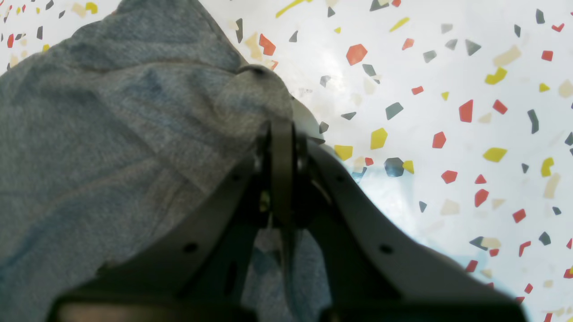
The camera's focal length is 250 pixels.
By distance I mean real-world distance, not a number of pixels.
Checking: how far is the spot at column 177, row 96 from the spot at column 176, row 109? 0.8 cm
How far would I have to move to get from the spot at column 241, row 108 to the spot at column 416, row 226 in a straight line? 14.3 cm
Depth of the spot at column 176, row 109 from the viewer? 16.0 cm
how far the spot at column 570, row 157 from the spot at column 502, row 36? 8.8 cm
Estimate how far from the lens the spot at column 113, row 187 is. 17.1 cm
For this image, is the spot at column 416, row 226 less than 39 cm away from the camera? yes
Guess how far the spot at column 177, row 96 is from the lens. 15.9 cm
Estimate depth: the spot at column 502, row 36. 15.3 cm
